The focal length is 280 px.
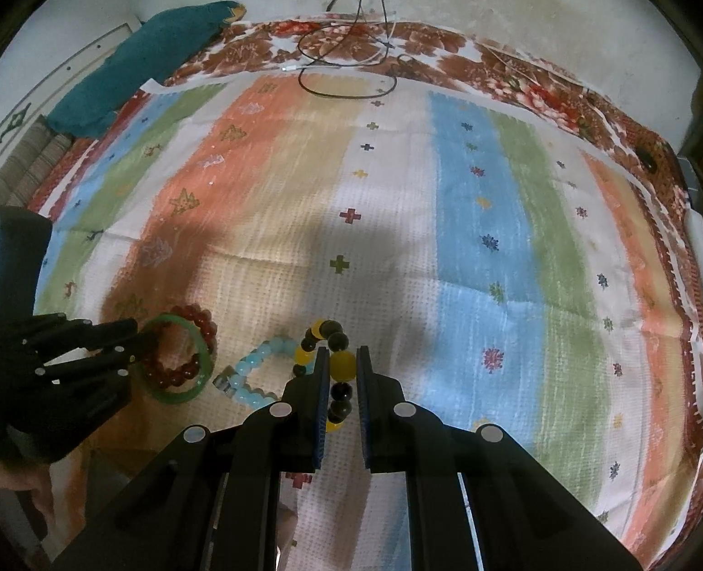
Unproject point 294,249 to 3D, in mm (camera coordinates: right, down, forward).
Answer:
(-50, -32, 242)

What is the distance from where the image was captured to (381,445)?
6.7 centimetres

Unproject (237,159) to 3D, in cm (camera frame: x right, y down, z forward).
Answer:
(-13.7, -15.4, 29.6)

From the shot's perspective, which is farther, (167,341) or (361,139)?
(361,139)

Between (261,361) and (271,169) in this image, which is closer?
(261,361)

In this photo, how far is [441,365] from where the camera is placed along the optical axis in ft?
0.651

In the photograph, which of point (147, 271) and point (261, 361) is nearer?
point (261, 361)

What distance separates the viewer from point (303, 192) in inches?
10.74

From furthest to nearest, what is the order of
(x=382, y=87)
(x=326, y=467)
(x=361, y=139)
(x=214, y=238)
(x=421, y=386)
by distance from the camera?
1. (x=382, y=87)
2. (x=361, y=139)
3. (x=214, y=238)
4. (x=421, y=386)
5. (x=326, y=467)

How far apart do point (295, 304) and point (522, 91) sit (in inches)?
26.78

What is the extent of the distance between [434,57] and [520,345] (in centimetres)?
62.8

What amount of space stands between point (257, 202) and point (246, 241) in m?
0.049

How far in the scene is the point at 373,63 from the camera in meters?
0.446

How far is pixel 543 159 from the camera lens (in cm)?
34.2

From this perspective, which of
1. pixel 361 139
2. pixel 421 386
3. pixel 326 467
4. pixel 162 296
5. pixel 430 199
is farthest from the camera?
pixel 361 139

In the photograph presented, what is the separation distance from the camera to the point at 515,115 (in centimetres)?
40.2

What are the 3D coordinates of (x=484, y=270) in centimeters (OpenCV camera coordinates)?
(12.2, -1.4, 23.7)

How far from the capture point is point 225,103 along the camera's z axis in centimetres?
36.1

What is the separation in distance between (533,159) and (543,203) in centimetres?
10.6

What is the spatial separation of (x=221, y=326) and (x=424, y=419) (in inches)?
7.40

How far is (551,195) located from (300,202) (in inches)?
13.04

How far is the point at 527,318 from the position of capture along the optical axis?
0.715 feet

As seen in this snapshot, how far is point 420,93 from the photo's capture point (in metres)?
0.391
